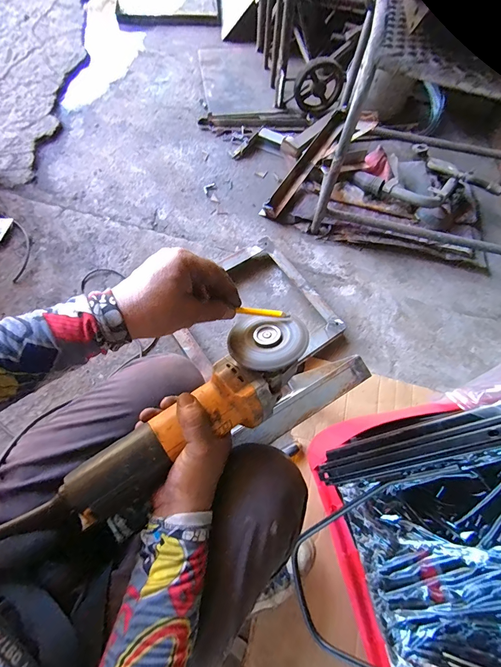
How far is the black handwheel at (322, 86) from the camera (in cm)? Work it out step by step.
Edge pixels: (339, 63), (298, 107)
True size ≈ 22.5 cm
Apparent size = sqrt((339 - 298)^2 + (107 - 63)^2) = 60 px
Focal length ≈ 340 px
Distance from the camera = focal length * true size / apparent size = 340 * 22.5 / 60 = 127.5 cm
